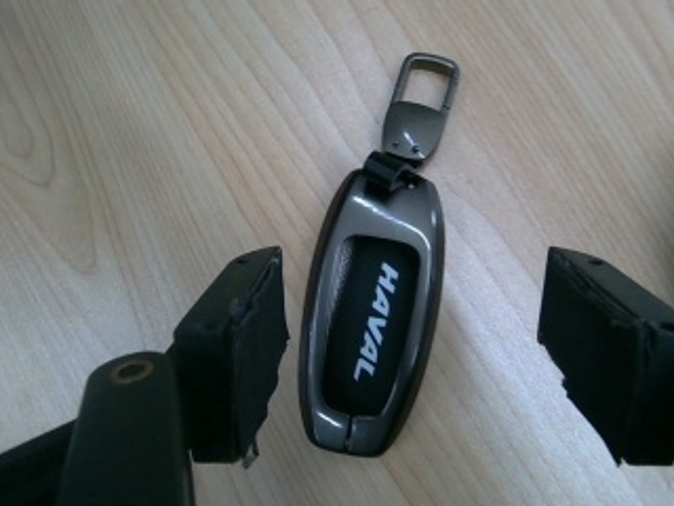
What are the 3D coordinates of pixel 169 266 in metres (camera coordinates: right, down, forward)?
(-0.057, 0.005, 0.163)

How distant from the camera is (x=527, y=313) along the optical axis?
151 mm

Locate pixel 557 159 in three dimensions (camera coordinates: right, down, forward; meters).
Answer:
(0.079, -0.034, 0.158)

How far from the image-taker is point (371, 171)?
5.49 inches

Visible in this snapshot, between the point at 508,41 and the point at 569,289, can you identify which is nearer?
the point at 569,289

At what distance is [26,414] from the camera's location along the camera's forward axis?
0.159 m

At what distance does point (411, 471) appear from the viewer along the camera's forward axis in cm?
14.6

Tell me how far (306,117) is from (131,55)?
71mm

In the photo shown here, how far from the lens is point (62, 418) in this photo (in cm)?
15.8

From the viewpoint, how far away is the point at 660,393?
6.5 centimetres

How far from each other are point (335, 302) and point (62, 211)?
4.15 inches

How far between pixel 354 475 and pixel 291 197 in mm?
95

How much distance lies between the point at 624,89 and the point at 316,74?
0.114 meters

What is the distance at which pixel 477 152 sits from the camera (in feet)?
0.528

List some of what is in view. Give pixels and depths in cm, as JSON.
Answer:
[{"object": "key fob", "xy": [375, 317], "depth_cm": 13.8}]

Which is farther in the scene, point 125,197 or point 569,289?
point 125,197

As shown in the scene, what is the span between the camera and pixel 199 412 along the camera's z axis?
0.071m
